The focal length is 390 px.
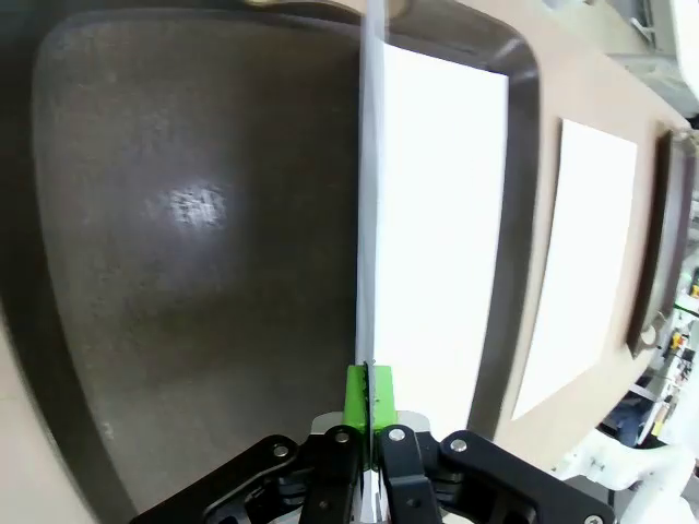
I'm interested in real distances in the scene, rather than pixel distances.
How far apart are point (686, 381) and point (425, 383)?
2502 millimetres

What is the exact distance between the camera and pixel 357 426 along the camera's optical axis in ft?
0.369

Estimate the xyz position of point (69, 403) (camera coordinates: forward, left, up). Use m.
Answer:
(0.136, 0.127, -0.054)

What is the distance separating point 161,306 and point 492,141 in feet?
0.674

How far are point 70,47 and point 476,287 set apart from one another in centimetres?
26.1

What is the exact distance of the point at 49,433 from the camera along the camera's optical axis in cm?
13.3

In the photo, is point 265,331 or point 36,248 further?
point 265,331

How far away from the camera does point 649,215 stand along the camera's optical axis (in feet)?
1.595

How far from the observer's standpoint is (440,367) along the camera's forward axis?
265mm

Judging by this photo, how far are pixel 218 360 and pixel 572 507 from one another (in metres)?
0.157

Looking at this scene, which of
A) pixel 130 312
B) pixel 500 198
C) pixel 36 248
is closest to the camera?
pixel 36 248

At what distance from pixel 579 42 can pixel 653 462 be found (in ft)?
3.030

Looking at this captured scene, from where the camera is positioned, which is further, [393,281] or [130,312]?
[393,281]

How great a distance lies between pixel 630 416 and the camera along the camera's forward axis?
213.5 centimetres

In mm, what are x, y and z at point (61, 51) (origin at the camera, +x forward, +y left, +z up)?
(101, 112, 88)

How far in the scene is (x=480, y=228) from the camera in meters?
0.241

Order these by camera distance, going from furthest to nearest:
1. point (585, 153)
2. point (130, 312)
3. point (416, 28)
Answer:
point (585, 153) > point (416, 28) > point (130, 312)

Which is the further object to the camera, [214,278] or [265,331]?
[265,331]

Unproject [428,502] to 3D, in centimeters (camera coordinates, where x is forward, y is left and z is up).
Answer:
(7.6, -1.6, -4.9)

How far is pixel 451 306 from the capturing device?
0.250m

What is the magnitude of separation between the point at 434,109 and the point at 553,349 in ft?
0.994

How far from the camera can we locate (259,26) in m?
0.141

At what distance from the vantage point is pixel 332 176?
0.600 feet
